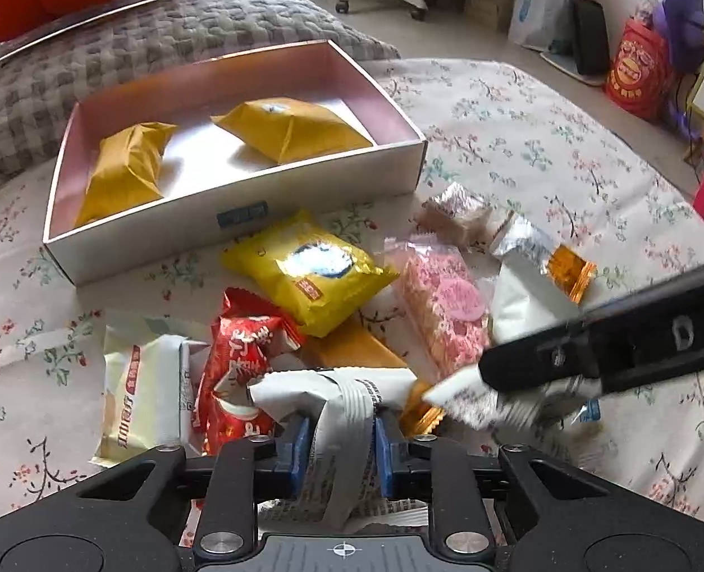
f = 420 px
viewer distance to pixel <170, 319>:
22cm
pixel <525, 176> z distance from camera:
33cm
pixel <498, 114> range from camera:
39cm
